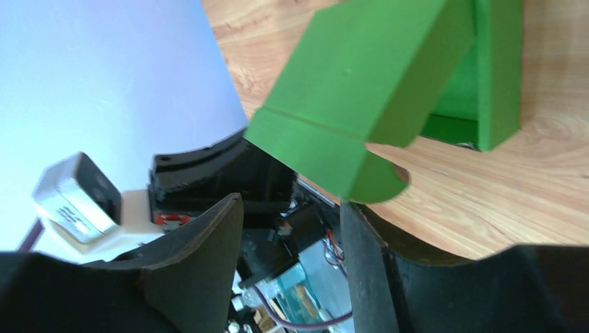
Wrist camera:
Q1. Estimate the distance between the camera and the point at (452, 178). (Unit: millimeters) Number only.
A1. 206

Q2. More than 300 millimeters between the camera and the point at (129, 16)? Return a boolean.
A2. True

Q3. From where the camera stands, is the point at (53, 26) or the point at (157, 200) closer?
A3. point at (157, 200)

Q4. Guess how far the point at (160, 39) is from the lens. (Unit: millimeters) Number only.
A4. 563

